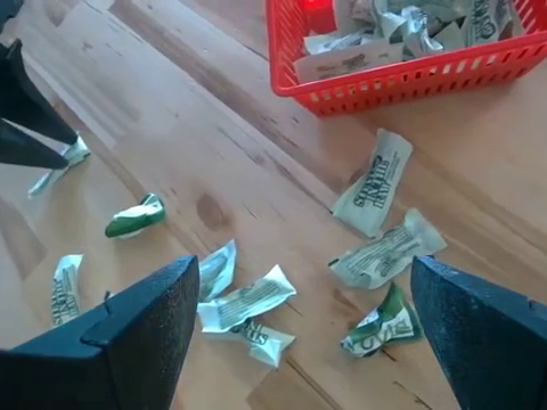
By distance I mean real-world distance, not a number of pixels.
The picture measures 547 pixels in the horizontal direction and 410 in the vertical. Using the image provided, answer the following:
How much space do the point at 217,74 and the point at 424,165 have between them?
167mm

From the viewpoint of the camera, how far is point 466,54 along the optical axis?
0.171 meters

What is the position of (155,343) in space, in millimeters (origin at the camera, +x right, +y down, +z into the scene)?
(-24, 29, 76)

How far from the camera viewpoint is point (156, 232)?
0.884ft

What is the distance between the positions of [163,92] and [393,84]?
182 millimetres

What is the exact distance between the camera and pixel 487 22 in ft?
0.659

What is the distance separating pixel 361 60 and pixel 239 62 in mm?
105

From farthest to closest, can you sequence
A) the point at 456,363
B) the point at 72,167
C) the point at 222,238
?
the point at 72,167 → the point at 222,238 → the point at 456,363

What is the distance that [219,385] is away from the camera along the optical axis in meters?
0.230

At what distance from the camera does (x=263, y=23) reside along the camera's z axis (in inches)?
11.10

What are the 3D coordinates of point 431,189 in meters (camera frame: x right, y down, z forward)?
(0.093, -0.009, 0.218)

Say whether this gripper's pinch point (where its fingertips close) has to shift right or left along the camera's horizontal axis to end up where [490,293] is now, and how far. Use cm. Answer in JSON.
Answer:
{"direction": "right", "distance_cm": 3.5}

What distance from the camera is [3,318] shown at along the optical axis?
0.296 m

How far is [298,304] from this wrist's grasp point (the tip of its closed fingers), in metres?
0.125

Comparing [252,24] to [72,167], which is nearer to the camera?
[252,24]

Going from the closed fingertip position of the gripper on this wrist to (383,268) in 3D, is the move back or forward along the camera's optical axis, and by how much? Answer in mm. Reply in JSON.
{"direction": "forward", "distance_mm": 104}

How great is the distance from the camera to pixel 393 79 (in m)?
0.200

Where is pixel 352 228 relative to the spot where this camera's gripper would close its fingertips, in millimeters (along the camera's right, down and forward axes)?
(37, -5, 118)

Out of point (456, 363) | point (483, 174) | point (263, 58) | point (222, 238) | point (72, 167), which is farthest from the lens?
point (72, 167)

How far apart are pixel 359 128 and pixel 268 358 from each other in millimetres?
151

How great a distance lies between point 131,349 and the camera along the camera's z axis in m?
0.067

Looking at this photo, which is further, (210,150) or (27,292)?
(27,292)

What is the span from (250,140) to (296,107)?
0.040m

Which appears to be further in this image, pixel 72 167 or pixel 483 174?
pixel 72 167

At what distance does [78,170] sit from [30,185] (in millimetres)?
52

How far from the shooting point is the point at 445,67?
0.639ft

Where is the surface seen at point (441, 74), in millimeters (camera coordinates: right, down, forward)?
(90, -70, 197)
